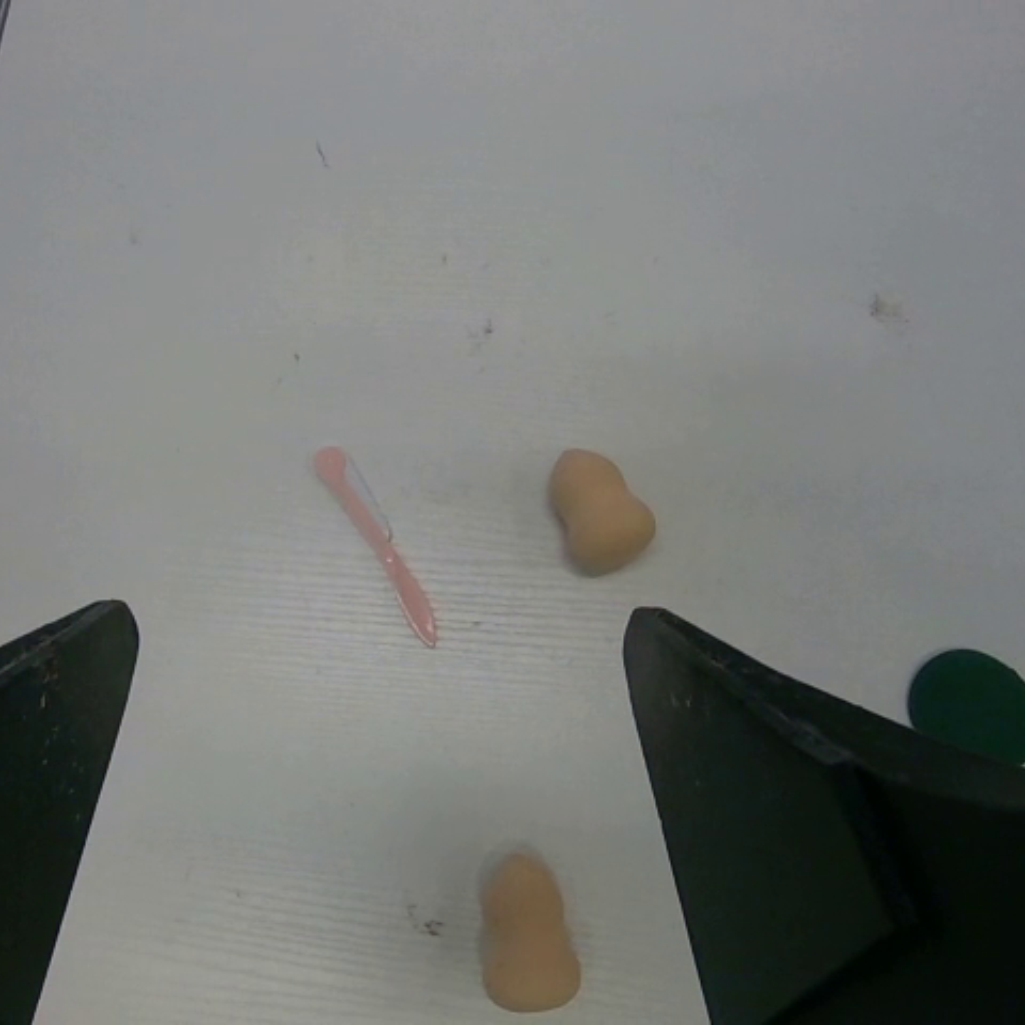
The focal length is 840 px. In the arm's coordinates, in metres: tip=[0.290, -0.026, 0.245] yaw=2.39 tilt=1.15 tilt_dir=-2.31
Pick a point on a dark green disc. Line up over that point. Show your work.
Dark green disc: at (970, 703)
Spot straight below the gripper: (417, 699)
Error right in the picture ≈ 0.236 m
Error up in the picture ≈ -0.002 m
Picture right, in the arm's axes = (cos(yaw), sin(yaw)) = (cos(2.39), sin(2.39)) = (-0.731, 0.683)
Picture up, in the arm's axes = (-sin(yaw), cos(yaw)) = (-0.683, -0.731)
Move = error right * picture right + error up * picture up = 0.236 * (-0.731, 0.683) + (-0.002) * (-0.683, -0.731) = (-0.171, 0.163) m
Target = tip + move = (0.290, -0.026) + (-0.171, 0.163) = (0.119, 0.137) m
Length of the move = sqrt((-0.171)^2 + 0.163^2) = 0.236 m
Lined up already (within 0.02 m)? 0.236 >= 0.02, so no
